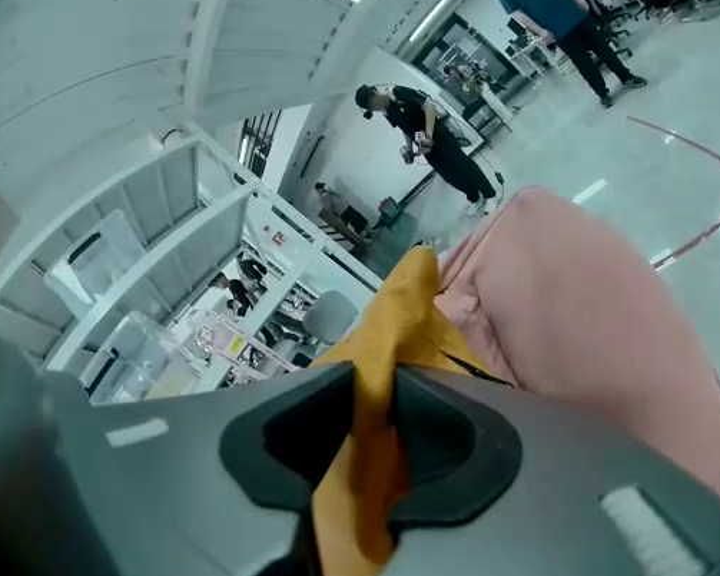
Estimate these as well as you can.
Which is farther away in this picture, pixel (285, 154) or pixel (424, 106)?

pixel (285, 154)

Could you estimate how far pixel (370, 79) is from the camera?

approx. 2.86 m

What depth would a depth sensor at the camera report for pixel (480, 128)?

approx. 2.74 m

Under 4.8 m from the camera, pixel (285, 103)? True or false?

true

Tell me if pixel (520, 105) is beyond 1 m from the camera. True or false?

true

